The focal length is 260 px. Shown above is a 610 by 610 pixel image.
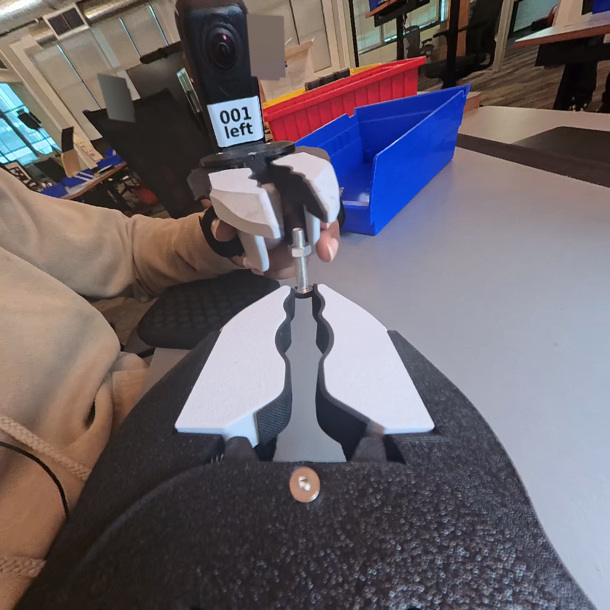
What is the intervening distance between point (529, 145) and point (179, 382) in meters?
0.600

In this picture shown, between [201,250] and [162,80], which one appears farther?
[162,80]

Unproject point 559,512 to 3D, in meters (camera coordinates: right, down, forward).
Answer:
(0.127, 0.103, 0.127)

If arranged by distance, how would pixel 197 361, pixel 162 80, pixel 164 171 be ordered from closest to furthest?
pixel 197 361 < pixel 164 171 < pixel 162 80

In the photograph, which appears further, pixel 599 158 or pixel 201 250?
pixel 599 158

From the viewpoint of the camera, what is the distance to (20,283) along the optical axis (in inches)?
9.14

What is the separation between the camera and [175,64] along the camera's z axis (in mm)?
4595

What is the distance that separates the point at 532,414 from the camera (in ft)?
0.523

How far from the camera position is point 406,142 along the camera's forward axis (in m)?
0.310

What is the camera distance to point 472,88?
3755mm

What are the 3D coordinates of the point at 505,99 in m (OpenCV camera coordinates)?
(2.366, -2.422, 3.022)

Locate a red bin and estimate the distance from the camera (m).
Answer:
(346, 95), 0.645 m

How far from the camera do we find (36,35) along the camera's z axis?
4.395 meters

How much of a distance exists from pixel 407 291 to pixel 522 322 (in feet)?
0.308

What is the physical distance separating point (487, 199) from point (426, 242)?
0.388ft

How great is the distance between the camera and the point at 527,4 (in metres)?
4.342

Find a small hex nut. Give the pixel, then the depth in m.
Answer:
(300, 251), 0.125 m

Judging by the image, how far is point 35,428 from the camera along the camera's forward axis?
0.652 ft

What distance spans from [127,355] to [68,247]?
14.3 cm
